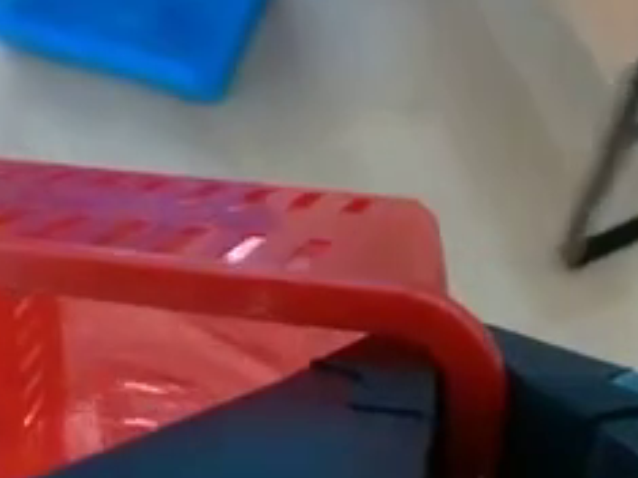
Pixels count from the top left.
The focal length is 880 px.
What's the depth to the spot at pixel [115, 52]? Depth: 41.4 centimeters.
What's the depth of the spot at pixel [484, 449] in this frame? Estimated at 8.2 centimeters.
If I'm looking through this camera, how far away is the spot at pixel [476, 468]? 8.2 centimeters.
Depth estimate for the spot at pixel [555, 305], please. 38.9 centimeters from the camera.
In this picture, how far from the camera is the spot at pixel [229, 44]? 41.9 centimeters or so.
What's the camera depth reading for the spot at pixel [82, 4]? That's 47.0 centimeters.
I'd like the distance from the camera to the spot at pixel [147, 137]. Looks like 44.6 centimeters.
